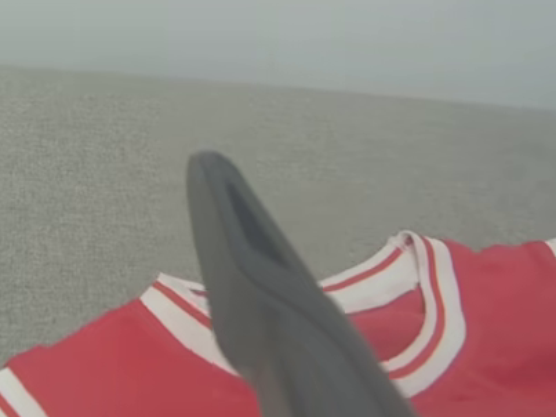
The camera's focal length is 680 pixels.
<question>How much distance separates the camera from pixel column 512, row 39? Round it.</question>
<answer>77 cm</answer>
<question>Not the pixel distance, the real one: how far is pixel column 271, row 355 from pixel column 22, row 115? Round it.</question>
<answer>35 cm</answer>
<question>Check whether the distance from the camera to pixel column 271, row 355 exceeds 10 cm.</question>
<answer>no</answer>
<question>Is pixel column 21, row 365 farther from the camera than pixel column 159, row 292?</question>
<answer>no</answer>
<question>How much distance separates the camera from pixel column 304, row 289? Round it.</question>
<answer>8 cm</answer>
